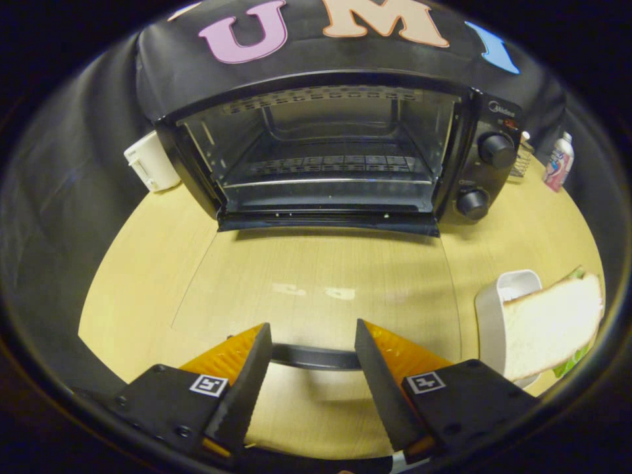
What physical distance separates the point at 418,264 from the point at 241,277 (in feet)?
0.65

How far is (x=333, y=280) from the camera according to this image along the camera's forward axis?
8.48 inches

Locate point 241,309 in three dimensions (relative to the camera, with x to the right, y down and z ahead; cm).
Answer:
(-7.8, 8.7, 20.5)

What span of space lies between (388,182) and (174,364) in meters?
0.34

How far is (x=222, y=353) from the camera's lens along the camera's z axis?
0.09m

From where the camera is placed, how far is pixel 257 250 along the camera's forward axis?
252mm

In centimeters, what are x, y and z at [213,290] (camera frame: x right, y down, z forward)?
(-11.9, 7.0, 22.4)

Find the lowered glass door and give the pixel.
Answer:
[320,289]

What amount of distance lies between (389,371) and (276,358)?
0.11 meters

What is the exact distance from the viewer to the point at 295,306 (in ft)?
0.66

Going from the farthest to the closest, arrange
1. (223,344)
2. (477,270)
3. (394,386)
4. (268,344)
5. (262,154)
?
(262,154) → (477,270) → (268,344) → (223,344) → (394,386)

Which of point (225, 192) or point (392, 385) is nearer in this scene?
point (392, 385)

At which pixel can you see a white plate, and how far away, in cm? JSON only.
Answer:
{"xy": [492, 316], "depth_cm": 13.5}

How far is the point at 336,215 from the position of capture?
238 mm

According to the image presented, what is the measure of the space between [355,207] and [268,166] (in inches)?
5.82

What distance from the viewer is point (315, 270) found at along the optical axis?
225 mm

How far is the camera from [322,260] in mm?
232

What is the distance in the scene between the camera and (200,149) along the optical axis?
19.2 cm
